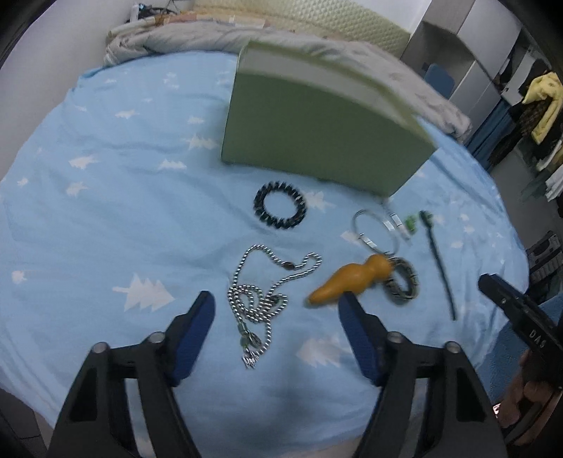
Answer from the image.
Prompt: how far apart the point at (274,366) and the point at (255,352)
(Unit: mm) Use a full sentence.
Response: The actual distance between the point at (274,366) and the point at (255,352) is close to 18 mm.

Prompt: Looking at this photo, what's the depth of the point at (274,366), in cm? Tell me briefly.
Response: The depth of the point at (274,366) is 13.8 cm.

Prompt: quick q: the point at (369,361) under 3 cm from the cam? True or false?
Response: false

